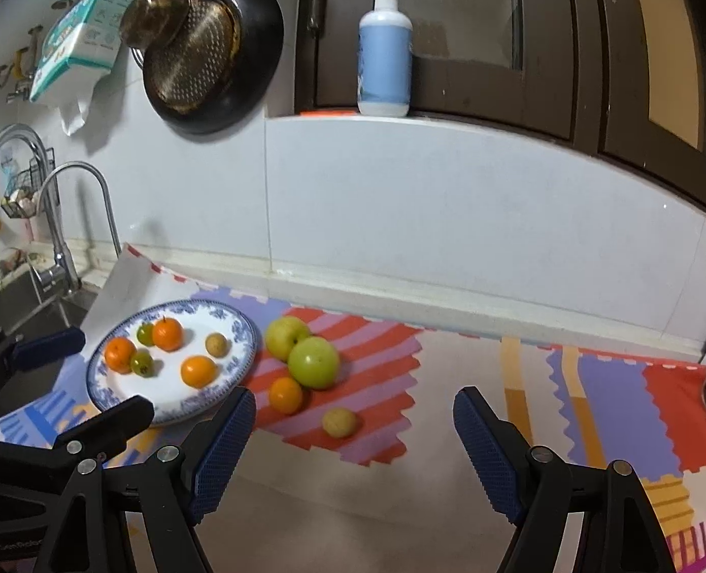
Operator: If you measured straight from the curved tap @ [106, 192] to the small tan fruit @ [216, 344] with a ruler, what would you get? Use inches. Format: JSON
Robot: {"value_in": 11.0}
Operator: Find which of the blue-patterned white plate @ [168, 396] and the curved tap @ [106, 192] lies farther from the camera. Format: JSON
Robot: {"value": "curved tap"}
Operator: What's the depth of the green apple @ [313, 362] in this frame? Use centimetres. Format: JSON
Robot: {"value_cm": 27.5}
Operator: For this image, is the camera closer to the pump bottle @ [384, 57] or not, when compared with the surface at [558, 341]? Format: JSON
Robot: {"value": true}
